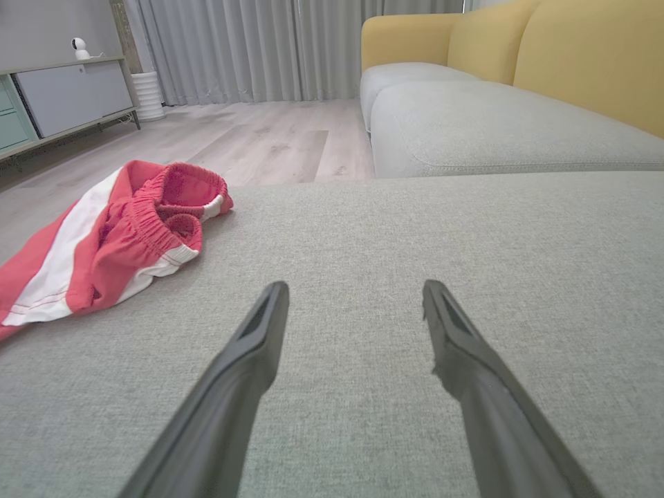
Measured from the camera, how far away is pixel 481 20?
1758 mm

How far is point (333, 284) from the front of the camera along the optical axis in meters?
0.23

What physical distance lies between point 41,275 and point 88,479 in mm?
156

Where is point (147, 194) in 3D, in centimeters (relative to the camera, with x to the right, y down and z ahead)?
(-15.0, -4.4, 28.8)

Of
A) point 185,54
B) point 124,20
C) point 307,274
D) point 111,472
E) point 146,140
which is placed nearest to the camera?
point 111,472

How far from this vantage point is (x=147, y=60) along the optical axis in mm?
3183

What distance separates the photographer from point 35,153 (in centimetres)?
213.5

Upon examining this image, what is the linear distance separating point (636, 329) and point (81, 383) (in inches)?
12.18

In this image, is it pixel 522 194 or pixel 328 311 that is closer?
pixel 328 311

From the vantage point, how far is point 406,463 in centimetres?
13.6

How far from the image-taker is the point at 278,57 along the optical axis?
330.8cm

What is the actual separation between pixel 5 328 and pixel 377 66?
273.4 cm

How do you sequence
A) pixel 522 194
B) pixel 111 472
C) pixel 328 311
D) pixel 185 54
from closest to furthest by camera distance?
pixel 111 472, pixel 328 311, pixel 522 194, pixel 185 54

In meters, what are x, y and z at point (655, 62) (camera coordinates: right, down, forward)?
(0.725, -0.422, 0.697)

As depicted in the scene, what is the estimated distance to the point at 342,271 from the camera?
0.24 metres

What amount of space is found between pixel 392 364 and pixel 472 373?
4.21 inches

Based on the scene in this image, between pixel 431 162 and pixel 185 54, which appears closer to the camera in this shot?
pixel 431 162

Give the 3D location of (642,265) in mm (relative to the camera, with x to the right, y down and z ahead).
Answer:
(215, 11, 216)

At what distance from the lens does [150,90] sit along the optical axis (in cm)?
284.9

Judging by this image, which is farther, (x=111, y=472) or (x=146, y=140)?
(x=146, y=140)

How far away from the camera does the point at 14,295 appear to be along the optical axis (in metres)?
0.23

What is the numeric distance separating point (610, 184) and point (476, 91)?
82.2 cm

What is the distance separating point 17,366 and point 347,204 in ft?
0.90
